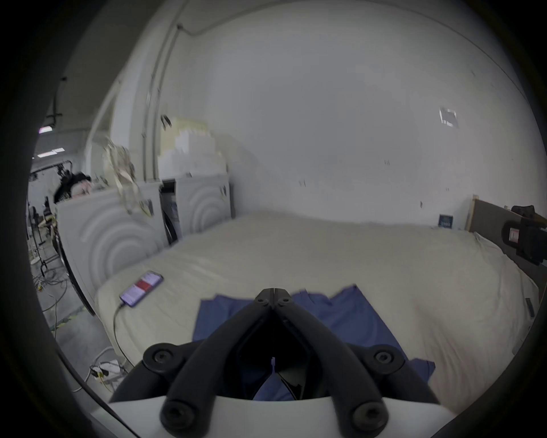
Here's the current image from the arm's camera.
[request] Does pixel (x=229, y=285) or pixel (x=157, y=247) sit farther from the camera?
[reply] I think pixel (x=157, y=247).
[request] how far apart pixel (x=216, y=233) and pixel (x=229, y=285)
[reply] The distance is about 0.451 m.
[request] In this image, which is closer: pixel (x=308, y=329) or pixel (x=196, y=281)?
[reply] Pixel (x=308, y=329), it seems.
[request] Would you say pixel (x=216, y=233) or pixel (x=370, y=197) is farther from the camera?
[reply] The farther one is pixel (x=370, y=197).
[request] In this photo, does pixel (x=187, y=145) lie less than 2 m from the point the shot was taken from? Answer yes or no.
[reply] Yes
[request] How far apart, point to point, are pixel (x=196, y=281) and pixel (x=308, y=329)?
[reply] Roughly 0.490 m in a straight line.
